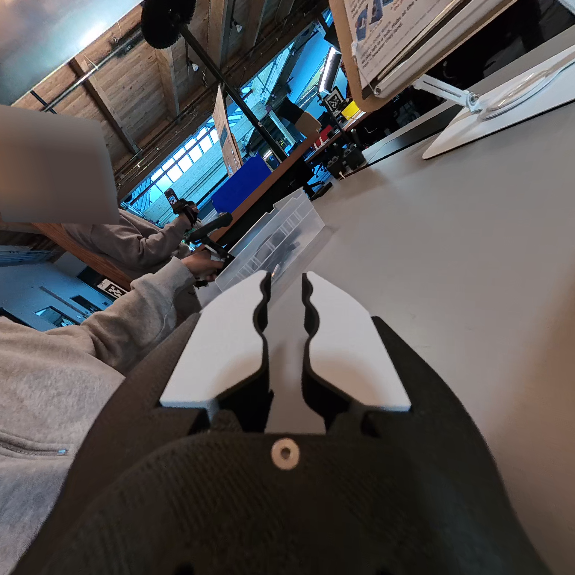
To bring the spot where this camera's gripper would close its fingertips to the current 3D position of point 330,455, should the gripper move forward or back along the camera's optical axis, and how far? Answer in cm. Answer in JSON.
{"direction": "back", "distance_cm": 9.5}

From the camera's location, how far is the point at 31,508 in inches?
7.53

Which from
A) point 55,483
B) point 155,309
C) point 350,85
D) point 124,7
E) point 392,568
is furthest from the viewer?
point 124,7

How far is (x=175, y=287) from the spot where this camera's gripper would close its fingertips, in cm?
49.7

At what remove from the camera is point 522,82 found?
1.114 ft

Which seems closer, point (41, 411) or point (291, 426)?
point (291, 426)

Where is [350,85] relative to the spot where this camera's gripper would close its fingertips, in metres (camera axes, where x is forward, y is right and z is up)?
(0.282, 0.111, 0.351)

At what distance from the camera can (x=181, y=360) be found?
2.96 inches

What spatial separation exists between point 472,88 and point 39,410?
897mm

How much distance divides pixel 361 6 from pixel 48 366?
2.104 ft

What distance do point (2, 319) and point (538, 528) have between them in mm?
550

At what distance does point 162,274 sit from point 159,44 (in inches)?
71.73

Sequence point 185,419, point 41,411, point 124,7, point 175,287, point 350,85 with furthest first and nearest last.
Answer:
point 124,7 → point 175,287 → point 350,85 → point 41,411 → point 185,419

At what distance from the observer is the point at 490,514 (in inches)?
1.81

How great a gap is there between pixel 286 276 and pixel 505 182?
0.360m

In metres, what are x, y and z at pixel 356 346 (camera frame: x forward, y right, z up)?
(0.082, 0.024, -0.020)

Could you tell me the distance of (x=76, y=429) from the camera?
0.843ft

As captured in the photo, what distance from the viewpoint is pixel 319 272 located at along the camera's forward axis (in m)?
0.417

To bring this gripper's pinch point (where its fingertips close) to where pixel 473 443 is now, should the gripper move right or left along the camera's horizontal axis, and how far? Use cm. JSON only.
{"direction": "right", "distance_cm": 4.4}

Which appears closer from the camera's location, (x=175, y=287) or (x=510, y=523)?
(x=510, y=523)

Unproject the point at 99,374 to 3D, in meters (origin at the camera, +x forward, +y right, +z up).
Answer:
(0.325, -0.253, -0.117)

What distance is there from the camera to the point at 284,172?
3.008 ft

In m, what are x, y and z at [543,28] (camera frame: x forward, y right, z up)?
(1.501, 1.594, 1.609)

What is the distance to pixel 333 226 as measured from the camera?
0.533 metres

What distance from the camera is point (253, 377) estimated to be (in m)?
0.071

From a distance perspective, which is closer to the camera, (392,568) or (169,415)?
(392,568)

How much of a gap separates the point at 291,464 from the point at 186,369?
4.0 cm
